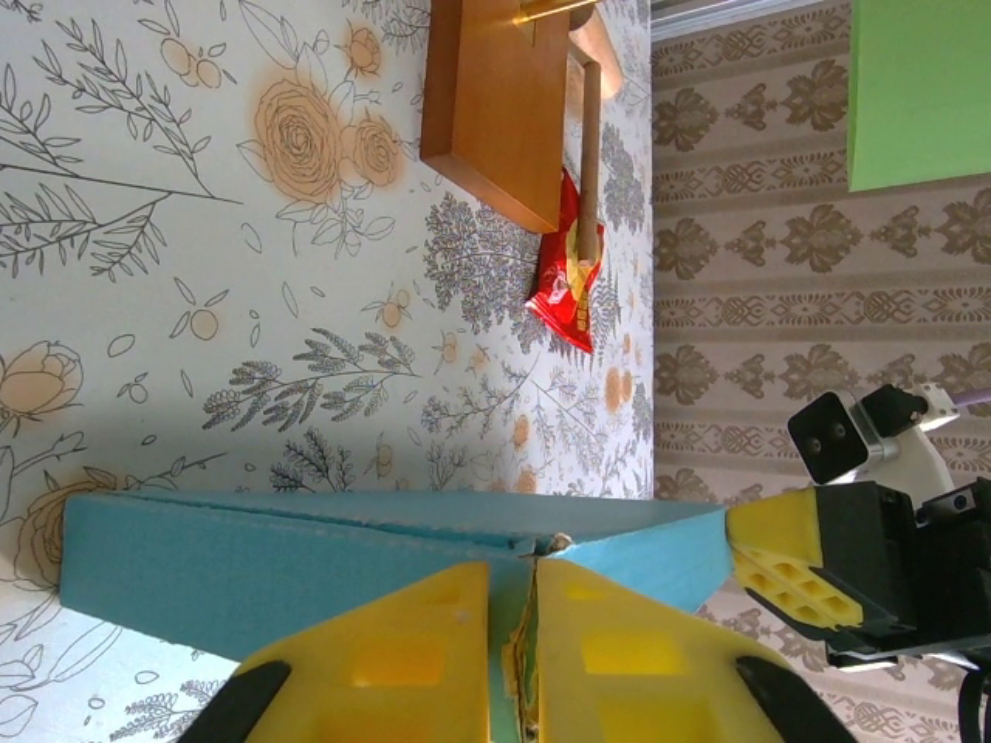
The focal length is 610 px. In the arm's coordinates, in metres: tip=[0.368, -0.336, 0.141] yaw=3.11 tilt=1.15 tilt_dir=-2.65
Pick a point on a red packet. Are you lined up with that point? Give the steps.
Red packet: pixel (565, 285)
Spot straight below the gripper: (338, 564)
Offset right in the image ≈ 0.280 m
Offset up in the image ≈ 0.097 m
Image right, in the arm's axes = (cos(yaw), sin(yaw)) = (cos(3.11), sin(3.11)) = (-1.000, 0.032)
Image up, in the arm's axes = (-sin(yaw), cos(yaw)) = (-0.032, -1.000)
Move = offset right × image right + offset up × image up = 0.280 × (-1.000, 0.032) + 0.097 × (-0.032, -1.000) = (-0.283, -0.088) m
New position = tip + move = (0.368, -0.336) + (-0.283, -0.088) = (0.085, -0.424) m
Length of the move = √((-0.283)² + (-0.088)²) = 0.296 m
Lined up (within 0.02 m)? 0.296 ≥ 0.02, so no
